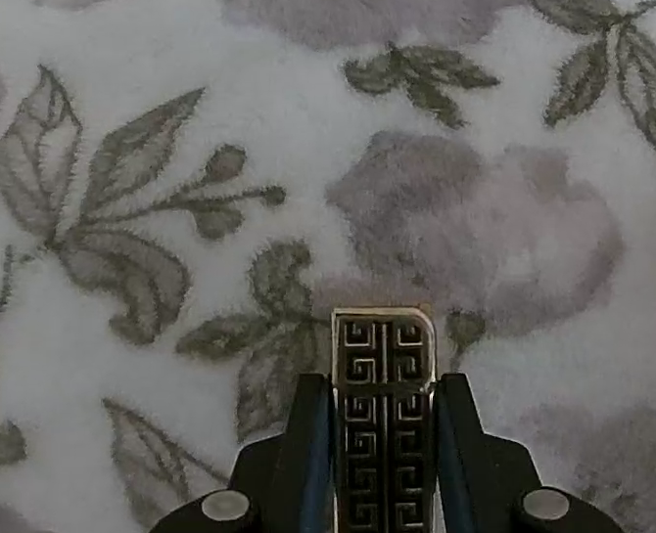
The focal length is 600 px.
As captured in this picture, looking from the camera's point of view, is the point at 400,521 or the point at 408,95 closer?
the point at 400,521

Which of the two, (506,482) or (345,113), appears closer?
(506,482)

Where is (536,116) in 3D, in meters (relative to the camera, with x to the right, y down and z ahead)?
(0.049, -0.035, 0.134)

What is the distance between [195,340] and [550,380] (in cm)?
7.9

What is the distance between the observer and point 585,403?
0.407 ft

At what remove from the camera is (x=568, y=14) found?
0.450ft

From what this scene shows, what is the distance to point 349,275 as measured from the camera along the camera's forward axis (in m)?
0.131

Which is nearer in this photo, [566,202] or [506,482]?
[506,482]

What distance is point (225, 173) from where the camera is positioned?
0.135 m

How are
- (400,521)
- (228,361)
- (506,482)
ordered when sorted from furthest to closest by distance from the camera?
(228,361) > (400,521) > (506,482)

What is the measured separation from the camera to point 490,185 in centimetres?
13.2

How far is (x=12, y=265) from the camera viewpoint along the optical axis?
13.5 centimetres

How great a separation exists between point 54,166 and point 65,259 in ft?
0.078

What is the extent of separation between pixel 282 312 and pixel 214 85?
0.185 ft

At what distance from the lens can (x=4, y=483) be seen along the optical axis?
0.415 feet

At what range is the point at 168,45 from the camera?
0.462ft

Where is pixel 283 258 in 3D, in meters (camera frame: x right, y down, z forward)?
(-0.010, -0.002, 0.132)

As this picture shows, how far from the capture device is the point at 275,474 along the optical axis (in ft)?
0.290

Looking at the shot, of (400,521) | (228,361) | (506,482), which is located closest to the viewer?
(506,482)

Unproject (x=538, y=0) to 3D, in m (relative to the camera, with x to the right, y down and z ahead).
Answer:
(0.054, -0.069, 0.138)

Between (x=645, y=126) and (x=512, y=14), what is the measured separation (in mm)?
44

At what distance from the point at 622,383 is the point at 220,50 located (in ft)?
0.407

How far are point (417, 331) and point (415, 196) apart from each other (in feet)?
0.112
